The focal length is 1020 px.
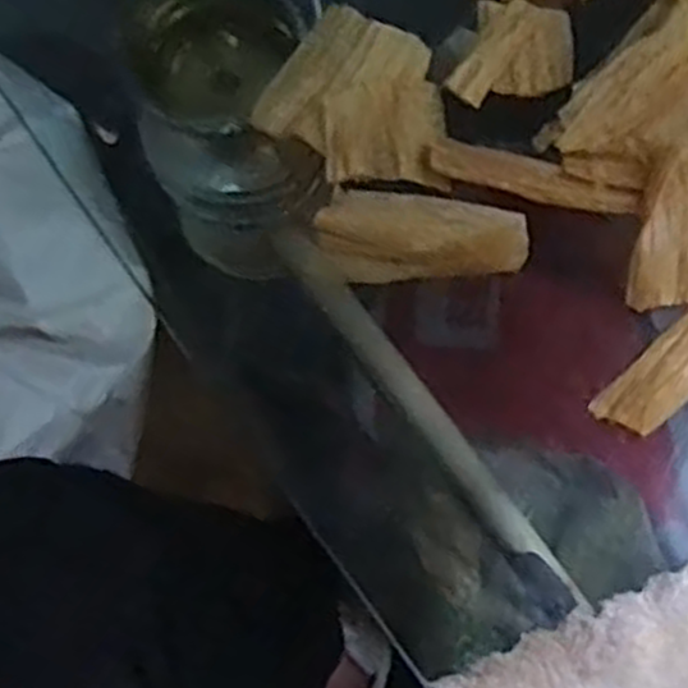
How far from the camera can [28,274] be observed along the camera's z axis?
50.0 cm

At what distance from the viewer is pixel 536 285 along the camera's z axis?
1.892ft

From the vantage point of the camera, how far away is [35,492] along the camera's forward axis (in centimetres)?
40.6

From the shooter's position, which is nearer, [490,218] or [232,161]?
[490,218]

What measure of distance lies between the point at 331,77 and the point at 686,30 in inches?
5.09

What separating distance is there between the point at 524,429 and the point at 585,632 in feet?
0.87

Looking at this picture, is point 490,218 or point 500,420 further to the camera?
point 500,420

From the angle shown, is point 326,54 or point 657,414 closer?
point 657,414

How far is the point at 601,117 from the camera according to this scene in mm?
363

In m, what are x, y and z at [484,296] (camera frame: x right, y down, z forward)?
(0.081, -0.028, 0.591)

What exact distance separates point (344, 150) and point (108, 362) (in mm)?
172

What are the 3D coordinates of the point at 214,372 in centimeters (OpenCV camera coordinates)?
(-8.4, 1.9, 66.7)

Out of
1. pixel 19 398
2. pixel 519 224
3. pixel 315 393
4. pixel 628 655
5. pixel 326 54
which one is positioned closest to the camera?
pixel 628 655

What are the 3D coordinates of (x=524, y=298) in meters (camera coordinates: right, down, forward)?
(0.103, -0.026, 0.578)

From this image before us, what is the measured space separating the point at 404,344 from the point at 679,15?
0.27m

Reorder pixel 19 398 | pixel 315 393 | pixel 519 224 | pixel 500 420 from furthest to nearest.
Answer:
pixel 315 393 → pixel 500 420 → pixel 19 398 → pixel 519 224

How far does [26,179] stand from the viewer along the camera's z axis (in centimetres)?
49.7

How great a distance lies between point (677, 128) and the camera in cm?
36.3

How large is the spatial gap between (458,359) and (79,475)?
253 millimetres

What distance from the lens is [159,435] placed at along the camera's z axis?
674mm

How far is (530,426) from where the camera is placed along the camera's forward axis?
57.3cm

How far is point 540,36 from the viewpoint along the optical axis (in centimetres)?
38.4
